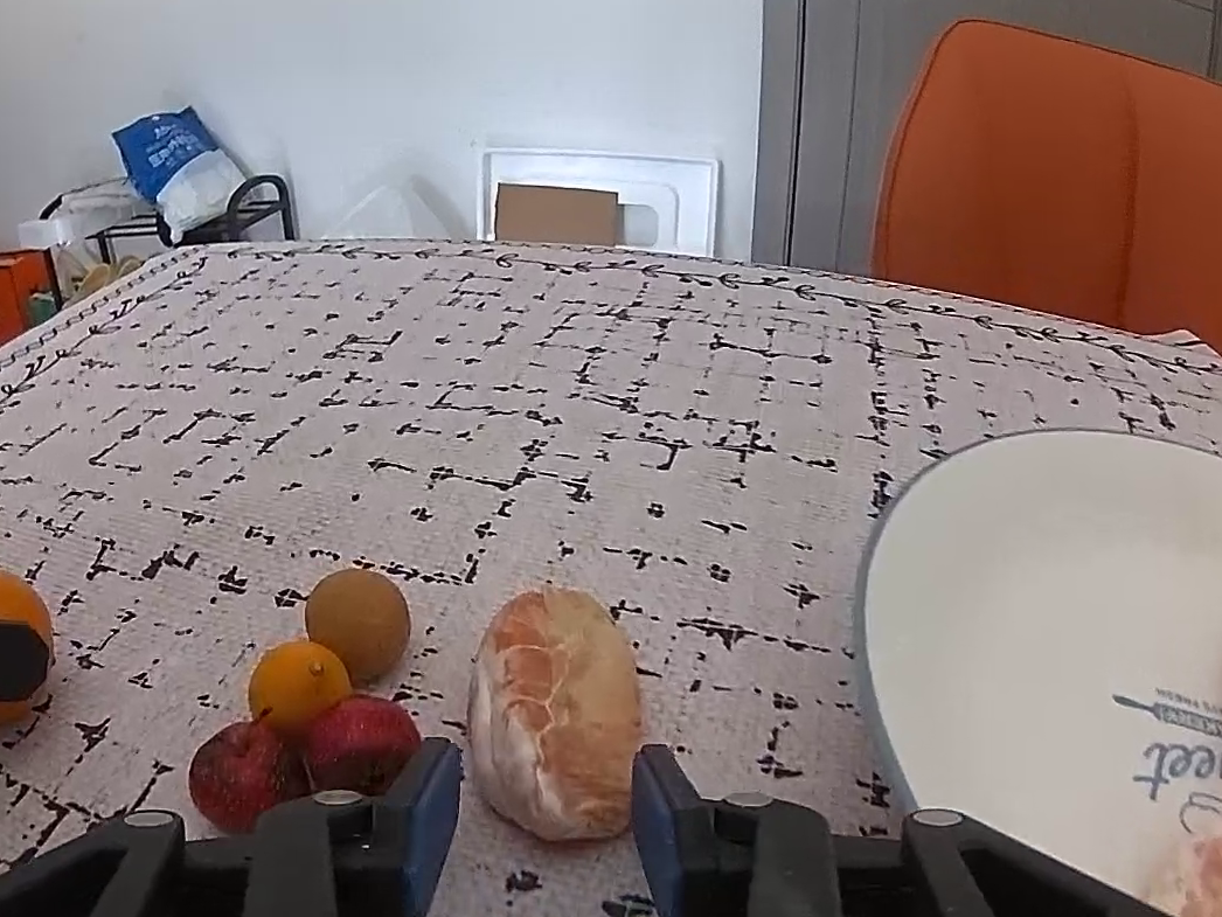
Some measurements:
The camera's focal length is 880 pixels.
Does the small brown fruit at pixel (356, 616) fall inside the left half of the frame?
[A] no [B] yes
B
Trimming the picture from its left side, which would disappear sooner: the small brown fruit at pixel (356, 616) or the peeled segment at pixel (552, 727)?
[A] the small brown fruit [B] the peeled segment
A
Someone behind the camera has a finger on the small orange fruit at pixel (298, 679). Should I tell them to slide it left or right to reach the peeled segment?
[A] left [B] right
B
Which side of centre would the small orange fruit at pixel (298, 679) appear on in a copy of this photo wrongly mirrored left-to-right once, left or right?
[A] left [B] right
B
Suppose you set the small orange fruit at pixel (298, 679) and the peeled segment one over the other. Which one could be fully concealed beneath the other, the small orange fruit at pixel (298, 679) or the peeled segment?
[A] the small orange fruit [B] the peeled segment
A
